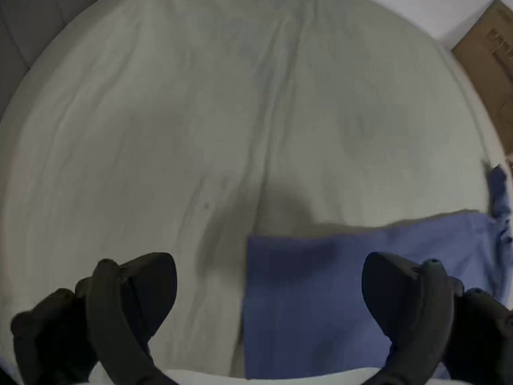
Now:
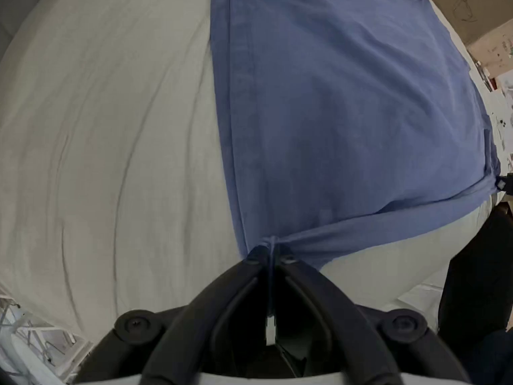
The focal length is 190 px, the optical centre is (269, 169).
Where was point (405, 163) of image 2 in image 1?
out of view
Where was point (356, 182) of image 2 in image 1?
out of view
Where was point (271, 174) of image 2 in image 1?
out of view
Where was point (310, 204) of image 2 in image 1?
out of view
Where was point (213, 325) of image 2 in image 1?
on the gripper
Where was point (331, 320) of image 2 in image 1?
on the gripper
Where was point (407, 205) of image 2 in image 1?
out of view
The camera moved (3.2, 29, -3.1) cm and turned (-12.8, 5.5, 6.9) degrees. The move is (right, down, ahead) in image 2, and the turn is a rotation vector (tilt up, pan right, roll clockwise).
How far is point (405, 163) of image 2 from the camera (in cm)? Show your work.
In image 1: out of view, so can't triangulate
Depth by eye ≈ 14.9 cm
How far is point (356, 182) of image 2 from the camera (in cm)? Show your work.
In image 1: out of view, so can't triangulate
Depth by eye ≈ 14.2 cm
